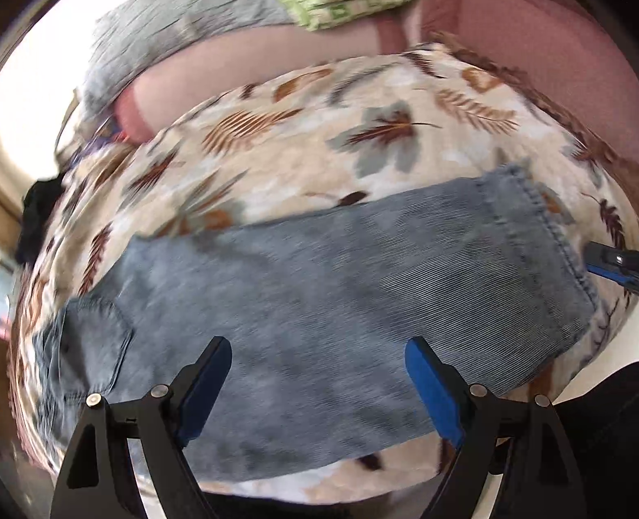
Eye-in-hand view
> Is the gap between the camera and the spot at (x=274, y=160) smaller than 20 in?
yes
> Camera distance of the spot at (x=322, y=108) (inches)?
13.2 in
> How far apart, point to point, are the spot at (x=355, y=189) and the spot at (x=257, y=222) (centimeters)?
10.2 cm
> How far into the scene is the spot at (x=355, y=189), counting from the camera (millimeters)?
240 mm
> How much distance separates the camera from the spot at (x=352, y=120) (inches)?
12.0 in
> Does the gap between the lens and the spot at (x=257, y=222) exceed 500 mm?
no
